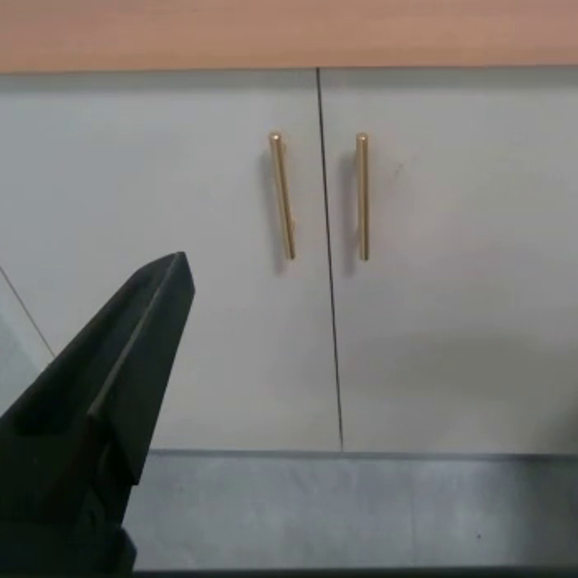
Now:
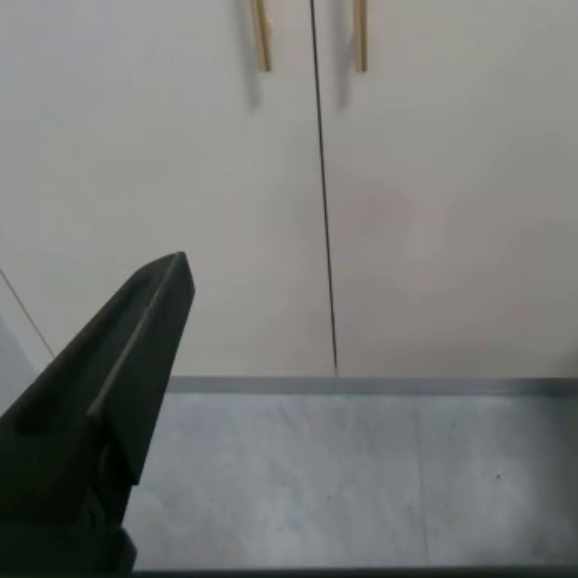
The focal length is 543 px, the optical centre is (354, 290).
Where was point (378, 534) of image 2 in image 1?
out of view
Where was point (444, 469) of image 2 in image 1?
[433, 528]
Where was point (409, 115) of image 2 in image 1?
[402, 278]
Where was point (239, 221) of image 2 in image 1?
[264, 344]
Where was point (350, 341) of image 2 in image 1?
[353, 426]
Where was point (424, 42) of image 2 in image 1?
[413, 234]
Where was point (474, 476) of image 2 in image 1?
[458, 535]
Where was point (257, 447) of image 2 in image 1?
[273, 507]
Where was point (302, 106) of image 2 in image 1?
[317, 272]
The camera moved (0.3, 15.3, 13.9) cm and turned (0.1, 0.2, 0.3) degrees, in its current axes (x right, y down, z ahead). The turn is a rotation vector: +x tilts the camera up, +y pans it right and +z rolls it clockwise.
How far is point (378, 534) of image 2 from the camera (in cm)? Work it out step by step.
Match in image 1: out of view, so can't triangulate
Depth by eye ≈ 74.5 cm
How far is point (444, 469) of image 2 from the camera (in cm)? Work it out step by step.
Match in image 1: (433, 528)
Lens distortion: small
With the camera's turn undone = (433, 528) rotated by (-0.1, -0.2, -0.3) degrees = (432, 529)
Parallax in y = 529 - 469 = 60 px
Pixels from centre = 529 - 290 = 239 px
Depth = (focal length × move down - pixels from centre × move ahead) / parallax = (543 × 15.3 - 239 × 13.9) / 60 = (8307.9 - 3322.1) / 60 = 4985.8 / 60 = 83.1 cm
